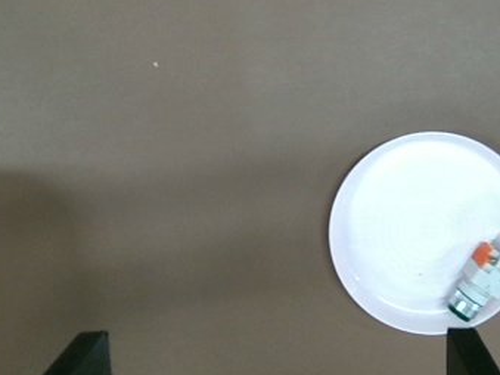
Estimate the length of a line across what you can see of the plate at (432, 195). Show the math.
Actual size: about 18.6 cm
Edges: (432, 132), (432, 334)
Size in pixels = 334 - 132 = 202 px
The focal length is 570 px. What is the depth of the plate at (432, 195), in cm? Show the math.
Depth = focal length * actual size / size in pixels = 570 * 18.6 / 202 = 52.5 cm
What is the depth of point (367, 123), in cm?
53.0
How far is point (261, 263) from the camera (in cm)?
54.1
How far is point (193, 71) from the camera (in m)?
0.535
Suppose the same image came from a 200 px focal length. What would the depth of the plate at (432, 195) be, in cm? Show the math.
Depth = focal length * actual size / size in pixels = 200 * 18.6 / 202 = 18.4 cm
